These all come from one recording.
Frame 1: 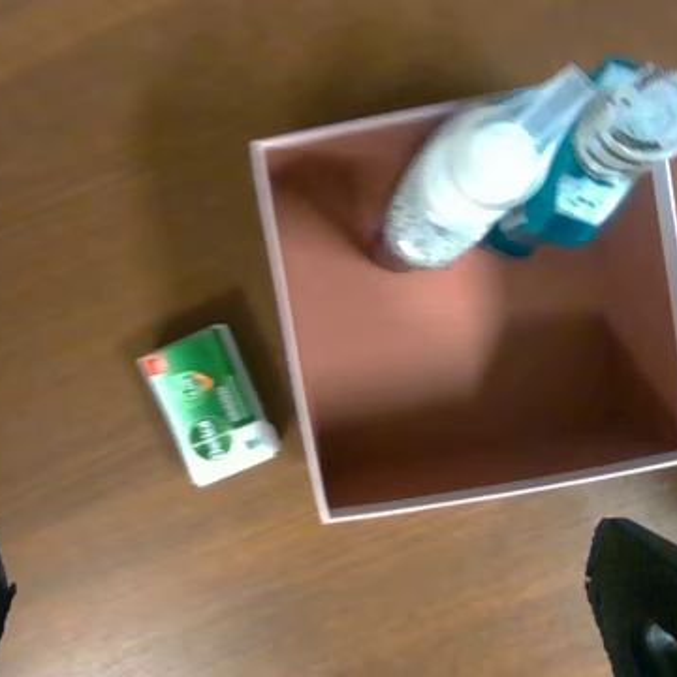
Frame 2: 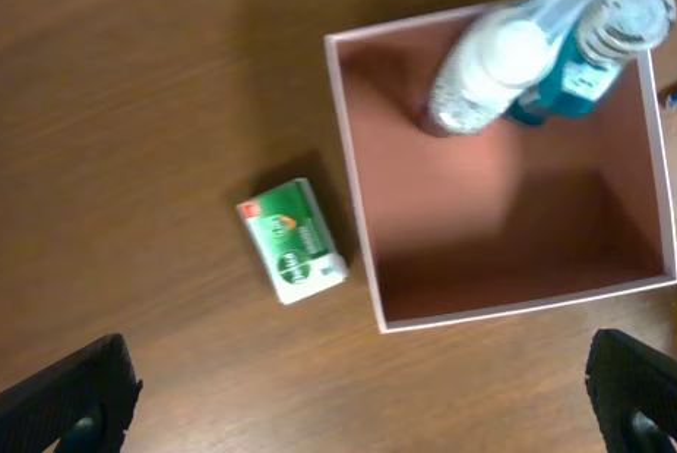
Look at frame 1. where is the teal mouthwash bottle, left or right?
right
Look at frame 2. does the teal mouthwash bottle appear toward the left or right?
right
